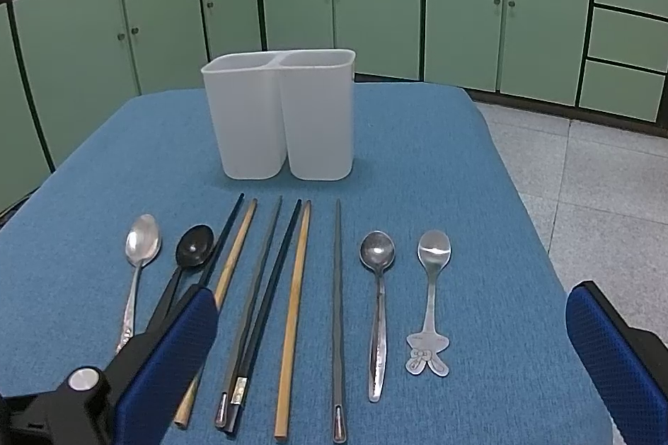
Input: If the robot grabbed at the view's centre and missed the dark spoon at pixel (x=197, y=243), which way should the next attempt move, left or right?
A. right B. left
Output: B
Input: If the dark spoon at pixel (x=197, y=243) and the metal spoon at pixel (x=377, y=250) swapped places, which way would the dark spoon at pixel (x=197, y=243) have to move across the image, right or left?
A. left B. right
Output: B
